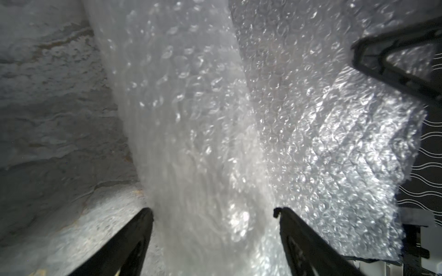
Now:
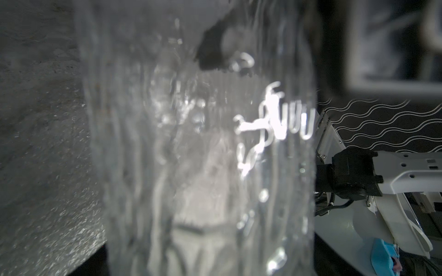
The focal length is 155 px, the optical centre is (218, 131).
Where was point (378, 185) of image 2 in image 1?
[421, 259]
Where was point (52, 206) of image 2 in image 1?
[115, 125]
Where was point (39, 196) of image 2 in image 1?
[105, 103]
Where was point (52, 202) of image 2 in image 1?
[117, 119]
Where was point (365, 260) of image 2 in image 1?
out of view
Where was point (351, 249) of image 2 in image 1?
out of view
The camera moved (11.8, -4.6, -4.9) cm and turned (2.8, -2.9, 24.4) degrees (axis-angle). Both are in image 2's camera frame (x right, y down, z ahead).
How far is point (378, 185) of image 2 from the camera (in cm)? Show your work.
In image 1: (421, 259)
Lens distortion: small, but non-square pixels can throw off triangulation
Depth by eye ≈ 28.5 cm
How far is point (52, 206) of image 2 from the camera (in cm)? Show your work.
In image 1: (115, 125)
Lens distortion: small
With the camera's turn undone = (115, 125) rotated by (-2.8, 2.9, -24.4) degrees = (133, 173)
Parallax in x = 133 - 52 = 81 px
Pixels from centre = 133 - 218 = -85 px
Depth = (focal length × move right - pixels from centre × move ahead) / parallax = (155 × 11.8 - (-85) × (-4.9)) / 81 = (1829 - 416.5) / 81 = 1412.5 / 81 = 17.4 cm
